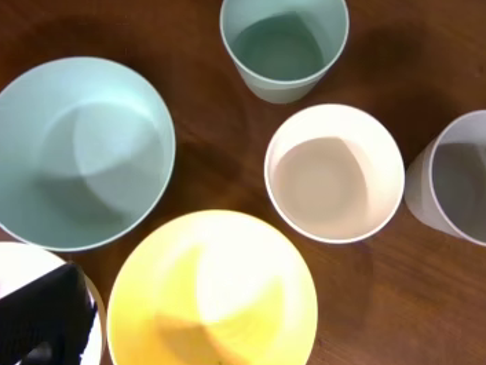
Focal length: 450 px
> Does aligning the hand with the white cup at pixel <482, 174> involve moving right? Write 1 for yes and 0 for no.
1
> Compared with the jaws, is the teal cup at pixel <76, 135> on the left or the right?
left
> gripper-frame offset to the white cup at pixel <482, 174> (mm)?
127 millimeters right / 102 millimeters down / 208 millimeters forward
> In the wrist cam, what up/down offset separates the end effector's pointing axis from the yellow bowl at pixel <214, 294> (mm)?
162 millimeters down
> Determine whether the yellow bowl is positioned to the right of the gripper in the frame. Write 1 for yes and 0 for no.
0
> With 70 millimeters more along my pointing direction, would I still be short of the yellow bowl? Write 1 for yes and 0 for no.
1
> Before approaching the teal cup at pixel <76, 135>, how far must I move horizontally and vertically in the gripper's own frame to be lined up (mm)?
165 millimeters left / 72 millimeters down
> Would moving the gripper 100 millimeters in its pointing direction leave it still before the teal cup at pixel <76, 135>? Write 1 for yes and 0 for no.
1
